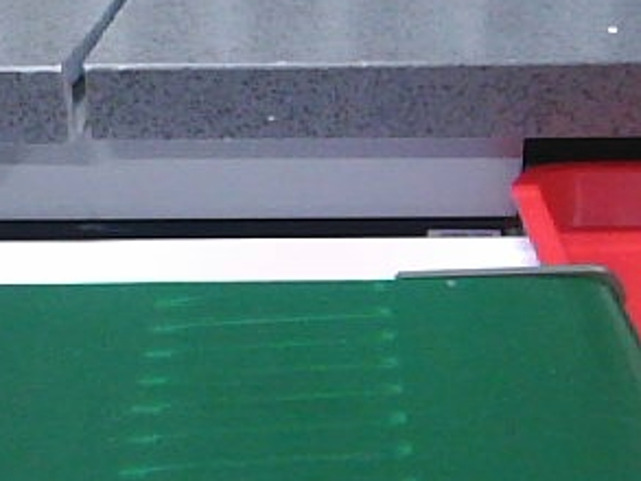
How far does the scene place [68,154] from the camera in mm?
554

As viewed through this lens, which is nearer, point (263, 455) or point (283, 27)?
point (263, 455)

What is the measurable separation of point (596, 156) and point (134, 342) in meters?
0.30

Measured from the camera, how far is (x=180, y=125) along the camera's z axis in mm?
534

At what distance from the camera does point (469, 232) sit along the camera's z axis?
0.57m

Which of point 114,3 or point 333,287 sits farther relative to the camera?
point 114,3

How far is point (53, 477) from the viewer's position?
0.29 meters

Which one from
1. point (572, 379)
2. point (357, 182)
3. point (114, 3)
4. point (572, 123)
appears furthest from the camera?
point (114, 3)

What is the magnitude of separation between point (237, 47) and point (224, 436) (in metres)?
0.29

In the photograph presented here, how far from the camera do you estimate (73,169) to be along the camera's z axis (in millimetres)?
563

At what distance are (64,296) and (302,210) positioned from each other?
21.9 cm

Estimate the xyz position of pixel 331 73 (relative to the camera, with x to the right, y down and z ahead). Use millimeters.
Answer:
(5, -80, 522)

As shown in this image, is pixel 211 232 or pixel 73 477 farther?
pixel 211 232

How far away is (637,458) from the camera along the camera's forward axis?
0.962 ft

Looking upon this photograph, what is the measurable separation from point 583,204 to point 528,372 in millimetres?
247

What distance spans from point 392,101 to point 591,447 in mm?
264

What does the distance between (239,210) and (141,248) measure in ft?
0.19

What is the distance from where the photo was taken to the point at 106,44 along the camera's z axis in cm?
55.3

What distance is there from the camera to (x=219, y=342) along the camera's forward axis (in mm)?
347

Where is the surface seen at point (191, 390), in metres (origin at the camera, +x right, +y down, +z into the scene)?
(-0.039, 0.045, 0.324)

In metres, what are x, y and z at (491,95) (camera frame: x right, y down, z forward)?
(0.082, -0.070, 0.525)

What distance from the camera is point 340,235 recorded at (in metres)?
0.58

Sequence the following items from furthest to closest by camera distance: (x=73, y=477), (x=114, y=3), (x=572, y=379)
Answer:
(x=114, y=3), (x=572, y=379), (x=73, y=477)
